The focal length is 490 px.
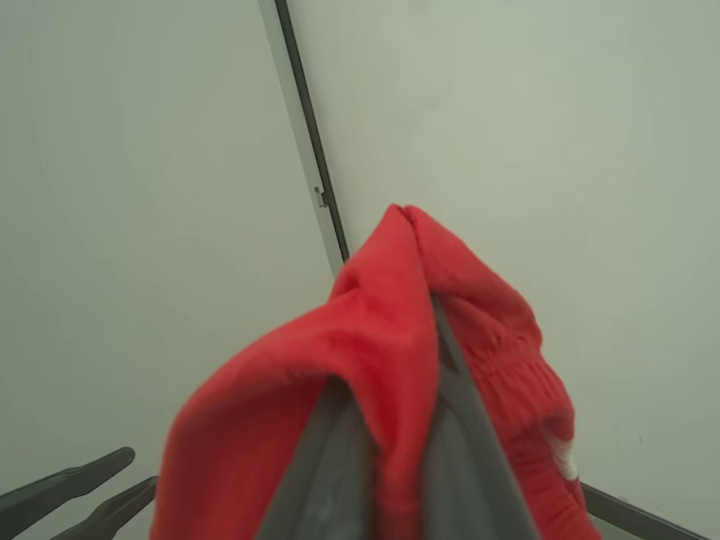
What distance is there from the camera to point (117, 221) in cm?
66.2

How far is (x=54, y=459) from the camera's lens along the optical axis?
62.7 centimetres

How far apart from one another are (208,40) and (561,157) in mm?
520

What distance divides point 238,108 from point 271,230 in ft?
0.61

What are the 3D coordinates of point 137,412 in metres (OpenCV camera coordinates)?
(-0.299, 0.194, 0.688)

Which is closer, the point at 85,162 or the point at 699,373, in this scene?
the point at 699,373

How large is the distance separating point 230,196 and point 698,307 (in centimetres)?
63.6

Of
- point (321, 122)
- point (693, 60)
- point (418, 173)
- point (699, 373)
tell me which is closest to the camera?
point (693, 60)

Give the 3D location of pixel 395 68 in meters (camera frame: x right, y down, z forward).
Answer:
(0.053, -0.288, 0.695)

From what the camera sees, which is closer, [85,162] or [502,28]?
[502,28]

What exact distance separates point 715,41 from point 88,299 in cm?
73.2

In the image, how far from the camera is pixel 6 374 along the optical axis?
1.952 ft

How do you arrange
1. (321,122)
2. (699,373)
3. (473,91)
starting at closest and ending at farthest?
1. (699,373)
2. (473,91)
3. (321,122)

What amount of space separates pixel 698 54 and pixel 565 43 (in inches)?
5.28

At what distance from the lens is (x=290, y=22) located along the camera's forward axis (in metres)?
0.82

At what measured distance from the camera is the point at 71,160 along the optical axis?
62.5cm

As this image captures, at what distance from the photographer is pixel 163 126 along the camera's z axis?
0.69 m

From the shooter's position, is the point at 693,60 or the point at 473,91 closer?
the point at 693,60

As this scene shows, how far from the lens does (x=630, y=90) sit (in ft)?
1.46

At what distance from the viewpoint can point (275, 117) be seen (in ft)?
2.60

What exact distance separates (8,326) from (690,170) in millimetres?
753

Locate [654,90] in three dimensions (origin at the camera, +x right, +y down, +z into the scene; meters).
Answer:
(0.280, -0.171, 0.428)

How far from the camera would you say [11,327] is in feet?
1.96
